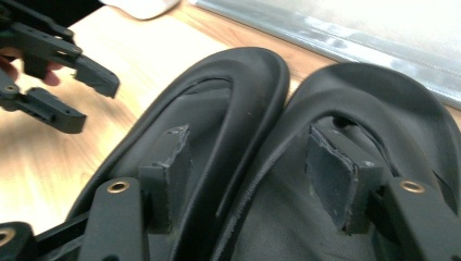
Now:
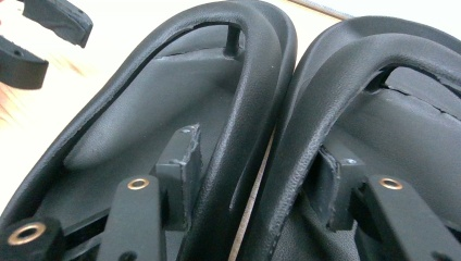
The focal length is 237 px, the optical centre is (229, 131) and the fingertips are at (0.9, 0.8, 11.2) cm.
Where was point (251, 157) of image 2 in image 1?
[238, 173]
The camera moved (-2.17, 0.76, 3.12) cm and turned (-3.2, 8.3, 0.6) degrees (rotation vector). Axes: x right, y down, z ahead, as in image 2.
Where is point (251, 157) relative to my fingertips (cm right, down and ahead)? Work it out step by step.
Same point in image 1: (238, 173)
Lens distortion: small
Corrected for the turn = (238, 173) rotated by (3.2, -8.3, -0.6) degrees = (204, 160)
Disparity in x = 204 - 251 = -47 px
Pixels from centre = 204 - 229 = -25 px
Depth = (focal length * move right - pixels from centre * move ahead) / disparity = (237 * (-2.17) - (-25) * 3.12) / (-47) = (-514.29 - (-78)) / (-47) = -436.29 / (-47) = 9.3 cm
Right of the camera = (x - centre x) * depth / focal length = (251 - 229) * 9.3 / 237 = 0.9 cm
Down from the camera = (y - centre y) * depth / focal length = (157 - 131) * 9.3 / 237 = 1.0 cm
From the fingertips = (right, down, depth) - fingertips = (0.9, 1.0, 9.3) - (0.9, 0.8, 11.2) = (0.0, 0.2, -1.9) cm
Is that point where the fingertips would close? yes
